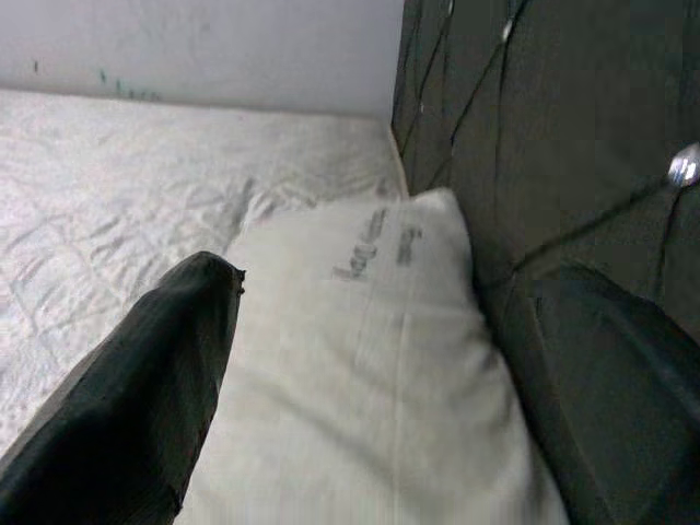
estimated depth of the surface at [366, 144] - 111 cm.
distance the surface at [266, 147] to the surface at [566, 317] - 104 cm.
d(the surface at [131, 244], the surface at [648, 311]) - 75 cm.
